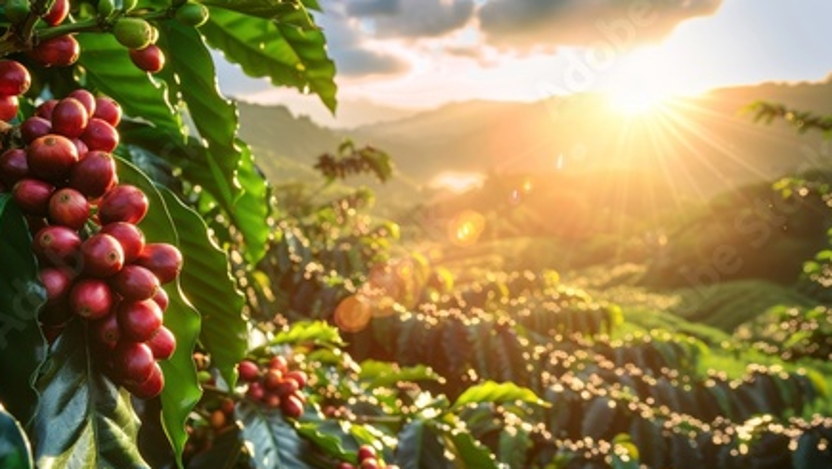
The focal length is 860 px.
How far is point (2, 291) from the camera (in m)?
0.240
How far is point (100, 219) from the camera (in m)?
0.257
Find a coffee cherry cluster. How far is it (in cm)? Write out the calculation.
Pixel: (94, 240)
Edge pixels: (52, 102), (148, 397)
Span in the image = sqrt((148 - 52)^2 + (397 - 102)^2) = 310 px
Actual span: about 9.0 cm
Depth = focal length * actual span / span in the image = 860 * 9.0 / 310 = 25.0 cm
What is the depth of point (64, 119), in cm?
26.1
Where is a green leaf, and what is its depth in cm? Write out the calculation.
Pixel: (178, 309)
Edge pixels: (140, 171), (178, 466)
Span in the image = sqrt((178 - 140)^2 + (466 - 171)^2) = 297 px
Actual span: about 10.0 cm
Depth = focal length * actual span / span in the image = 860 * 10.0 / 297 = 29.0 cm
